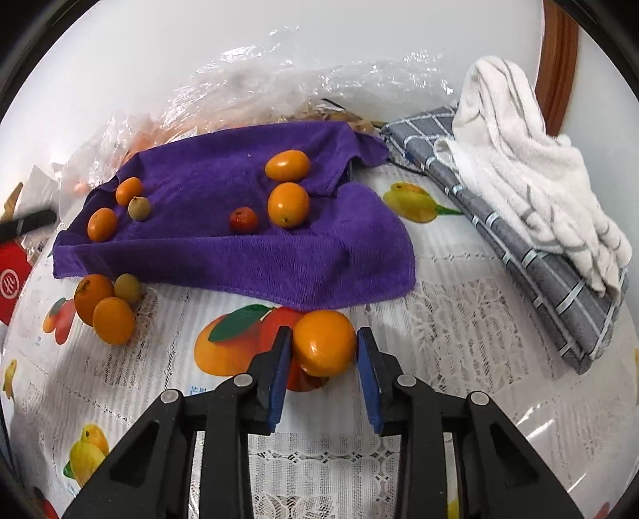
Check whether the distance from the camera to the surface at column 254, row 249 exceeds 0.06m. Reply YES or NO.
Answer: YES
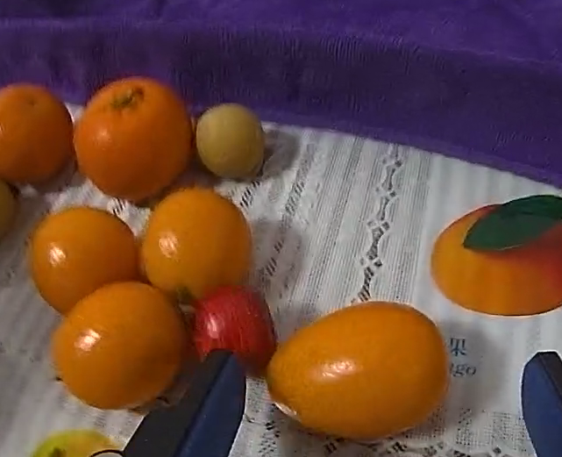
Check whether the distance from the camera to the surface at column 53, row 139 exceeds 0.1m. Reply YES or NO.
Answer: YES
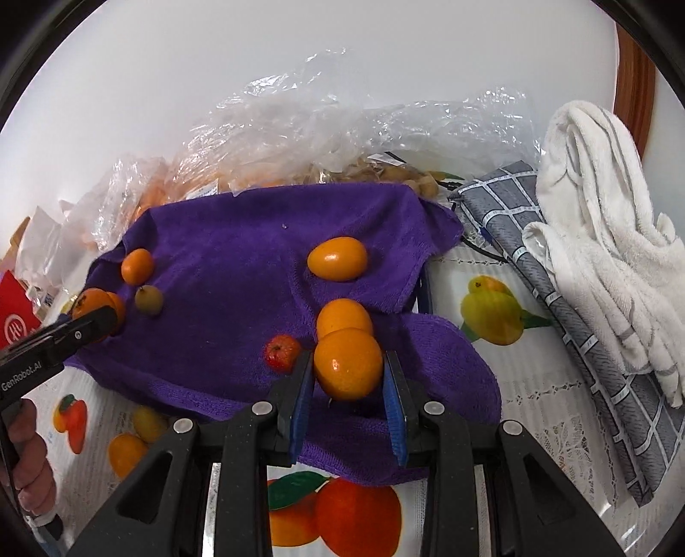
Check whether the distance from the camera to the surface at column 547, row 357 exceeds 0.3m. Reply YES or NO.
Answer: NO
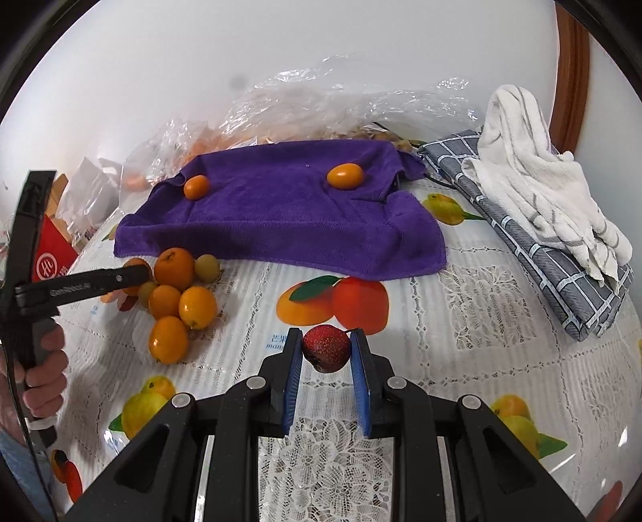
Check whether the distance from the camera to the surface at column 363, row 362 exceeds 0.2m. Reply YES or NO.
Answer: NO
